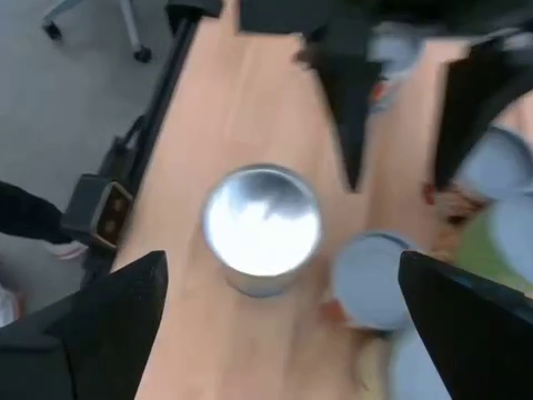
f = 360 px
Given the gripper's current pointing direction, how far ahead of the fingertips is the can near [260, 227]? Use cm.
7.8
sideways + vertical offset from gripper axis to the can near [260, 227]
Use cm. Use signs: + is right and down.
(-0.8, 2.4)
